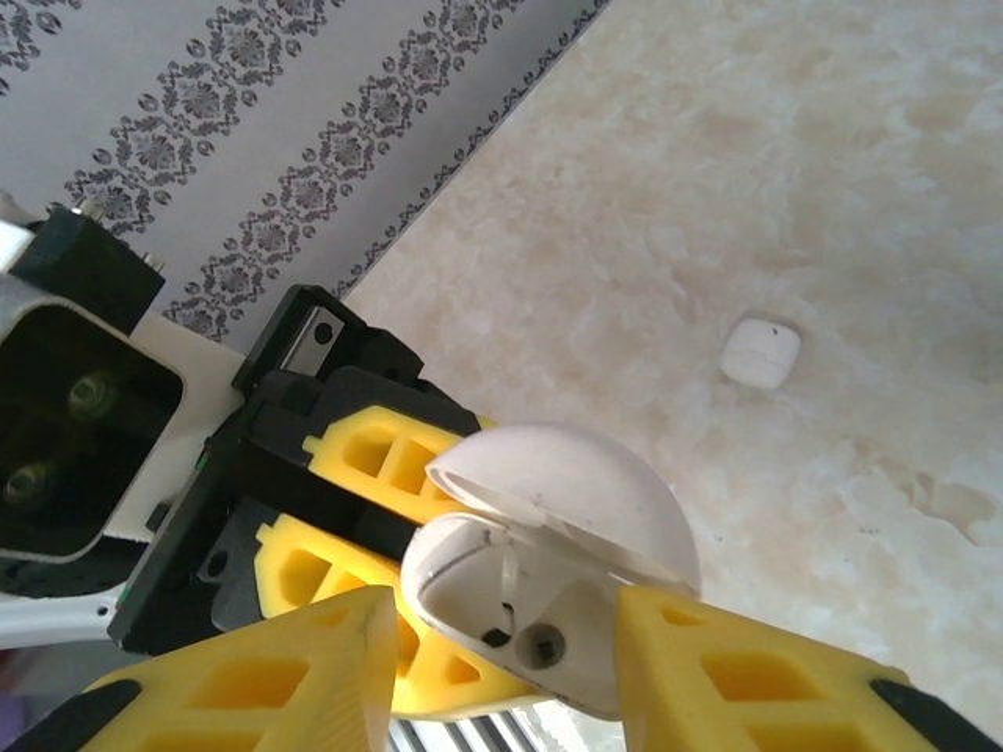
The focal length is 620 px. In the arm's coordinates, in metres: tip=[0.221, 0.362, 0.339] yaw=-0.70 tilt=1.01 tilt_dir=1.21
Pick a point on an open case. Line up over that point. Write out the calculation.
Open case: pixel (580, 502)
Going straight down, the gripper lands at: (521, 618)
Offset right in the picture ~ 0.015 m
Offset up in the picture ~ 0.014 m
Picture right, in the arm's axes = (cos(yaw), sin(yaw)) = (cos(-0.70), sin(-0.70)) = (0.765, -0.644)
Picture up, in the arm's axes = (-sin(yaw), cos(yaw)) = (0.644, 0.765)
Move = offset right * picture right + offset up * picture up = 0.015 * (0.765, -0.644) + 0.014 * (0.644, 0.765) = (0.020, 0.001) m
New position = tip + move = (0.221, 0.362) + (0.020, 0.001) = (0.241, 0.363) m
Distance to move = sqrt(0.020**2 + 0.001**2) = 0.02002 m
Already lined up (within 0.02 m)? 0.02002 >= 0.02, so no
